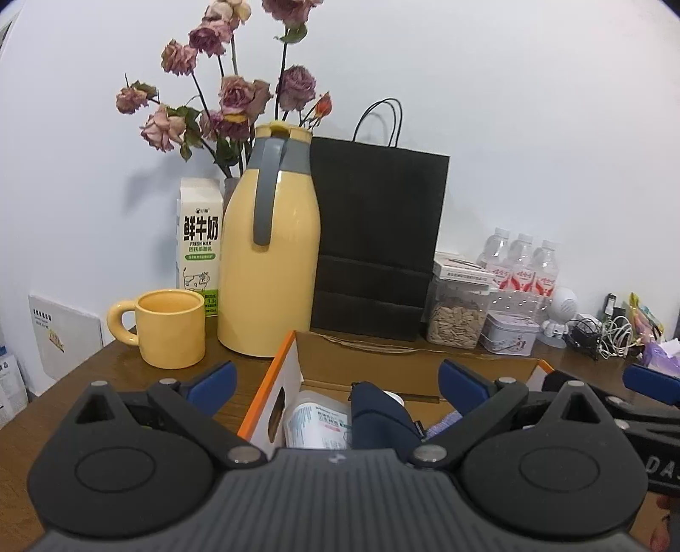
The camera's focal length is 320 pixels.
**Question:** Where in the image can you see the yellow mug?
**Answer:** 168,326

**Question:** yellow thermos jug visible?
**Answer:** Yes.

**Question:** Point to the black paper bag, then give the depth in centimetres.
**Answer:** 374,237, 52.5 cm

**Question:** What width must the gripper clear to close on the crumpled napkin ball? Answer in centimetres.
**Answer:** No crumpled napkin ball in this image.

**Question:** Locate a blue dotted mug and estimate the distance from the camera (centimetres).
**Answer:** Can't see any blue dotted mug.

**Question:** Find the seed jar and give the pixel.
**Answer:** 456,316

